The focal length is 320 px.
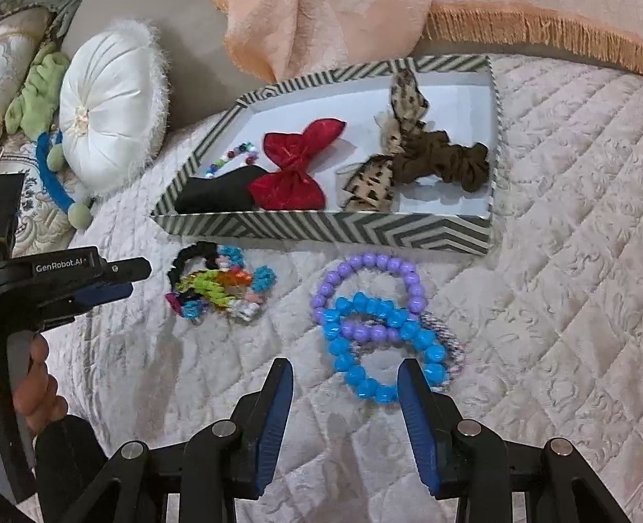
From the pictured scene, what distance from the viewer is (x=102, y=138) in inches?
18.63

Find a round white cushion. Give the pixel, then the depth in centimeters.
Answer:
(108, 102), 43.8 centimeters

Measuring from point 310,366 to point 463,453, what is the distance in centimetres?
12.4

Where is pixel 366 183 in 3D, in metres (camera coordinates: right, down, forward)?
(0.028, -0.049, 0.193)

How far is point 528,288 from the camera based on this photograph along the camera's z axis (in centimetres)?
15.1

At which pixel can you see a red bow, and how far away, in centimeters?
[294,170], 26.6 centimeters

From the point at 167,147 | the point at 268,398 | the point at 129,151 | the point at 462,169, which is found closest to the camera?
the point at 268,398

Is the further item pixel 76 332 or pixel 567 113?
pixel 76 332

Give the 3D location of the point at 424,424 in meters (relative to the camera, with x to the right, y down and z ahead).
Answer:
(0.029, 0.045, 0.077)

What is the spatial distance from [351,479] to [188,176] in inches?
13.95

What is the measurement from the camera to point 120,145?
0.477m

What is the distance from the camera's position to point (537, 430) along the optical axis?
0.355 feet

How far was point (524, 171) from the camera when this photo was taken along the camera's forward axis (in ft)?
0.640

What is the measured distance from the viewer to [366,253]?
0.200 m

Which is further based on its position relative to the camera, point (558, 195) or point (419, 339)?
point (558, 195)

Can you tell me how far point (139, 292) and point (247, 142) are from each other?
21.3 cm

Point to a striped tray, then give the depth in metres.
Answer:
(326, 230), 0.214 metres

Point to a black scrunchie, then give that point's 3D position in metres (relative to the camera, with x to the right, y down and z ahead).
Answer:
(191, 255), at (-0.122, -0.007, 0.280)

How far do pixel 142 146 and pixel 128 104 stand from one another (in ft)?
0.282

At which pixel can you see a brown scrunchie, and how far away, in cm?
(444, 162), 19.1 cm

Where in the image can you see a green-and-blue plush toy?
(45,129)

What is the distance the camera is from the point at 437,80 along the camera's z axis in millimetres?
289

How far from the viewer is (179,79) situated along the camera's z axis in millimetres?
540
